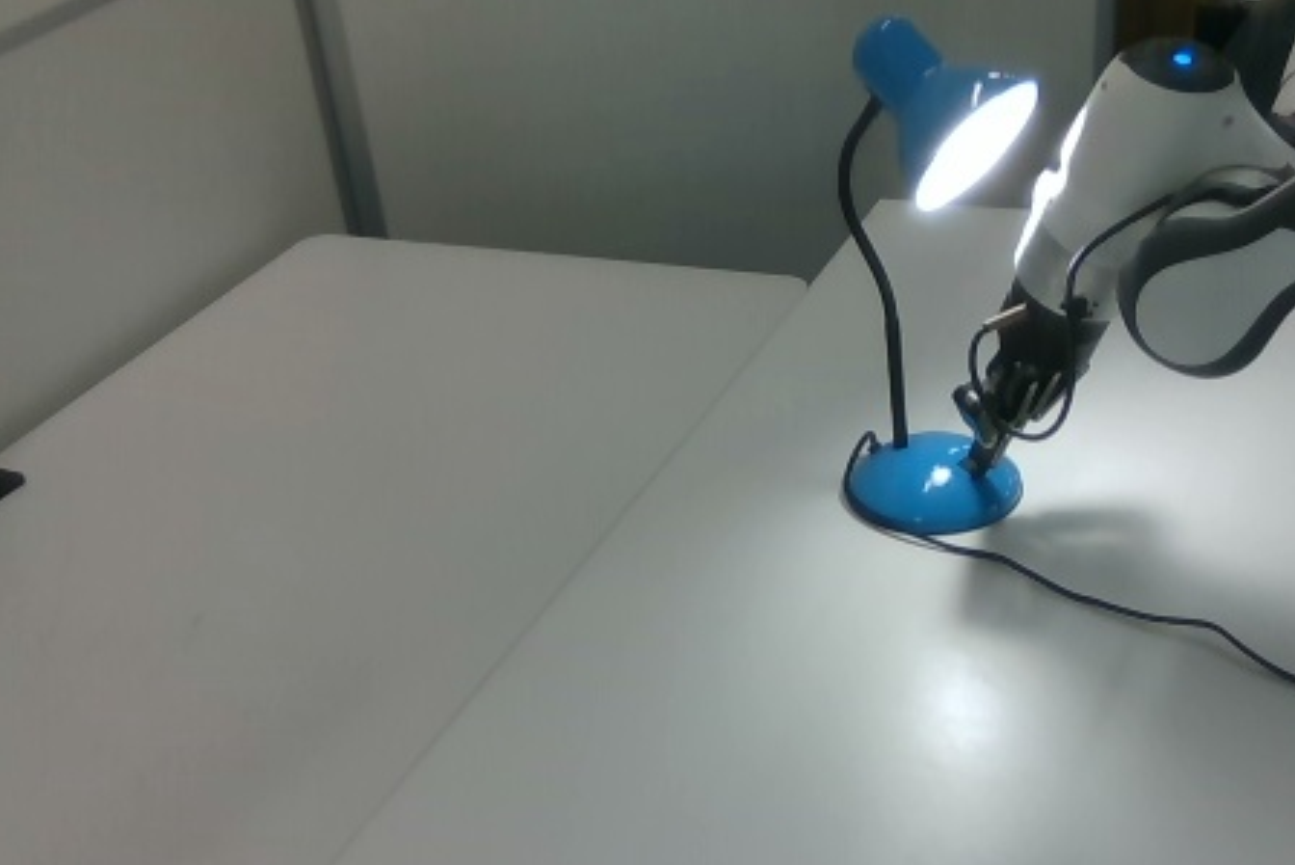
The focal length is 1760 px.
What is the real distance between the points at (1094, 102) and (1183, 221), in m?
0.11
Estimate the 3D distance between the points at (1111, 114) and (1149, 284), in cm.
12.1
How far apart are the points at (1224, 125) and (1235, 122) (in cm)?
0.7
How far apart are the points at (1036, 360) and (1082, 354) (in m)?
0.03
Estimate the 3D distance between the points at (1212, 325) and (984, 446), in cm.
30.9
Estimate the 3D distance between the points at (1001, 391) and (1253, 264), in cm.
27.6
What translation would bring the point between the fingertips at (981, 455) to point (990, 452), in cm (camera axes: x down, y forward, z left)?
0.0, -2.0, -0.4
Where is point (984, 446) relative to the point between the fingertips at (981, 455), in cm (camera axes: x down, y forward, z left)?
-0.3, -2.8, 0.1
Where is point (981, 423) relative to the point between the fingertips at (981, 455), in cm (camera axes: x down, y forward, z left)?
-1.3, -8.2, 1.0
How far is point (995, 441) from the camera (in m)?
1.34
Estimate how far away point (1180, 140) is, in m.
1.09
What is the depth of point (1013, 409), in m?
1.30
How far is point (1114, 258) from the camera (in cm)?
116.2
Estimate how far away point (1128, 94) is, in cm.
108.5
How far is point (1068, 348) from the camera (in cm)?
123.2
